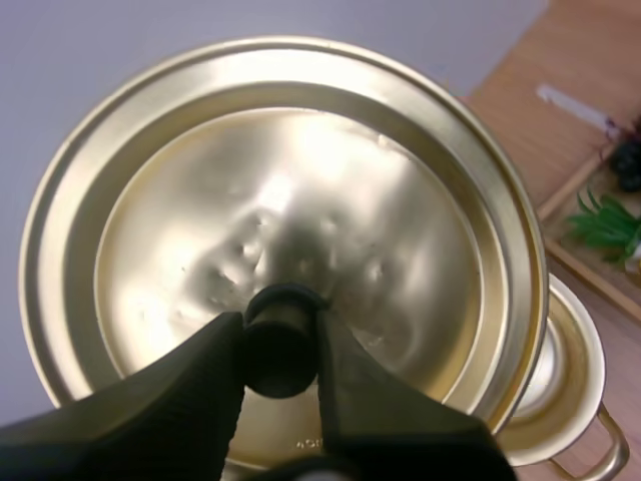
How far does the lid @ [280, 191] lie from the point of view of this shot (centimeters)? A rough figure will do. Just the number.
15
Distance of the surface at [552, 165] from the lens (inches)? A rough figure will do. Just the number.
16
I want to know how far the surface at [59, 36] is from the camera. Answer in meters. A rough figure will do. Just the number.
0.20
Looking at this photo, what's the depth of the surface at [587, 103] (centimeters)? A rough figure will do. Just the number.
40
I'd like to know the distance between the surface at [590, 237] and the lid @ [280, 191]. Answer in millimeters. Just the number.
331
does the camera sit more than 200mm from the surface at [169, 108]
No.
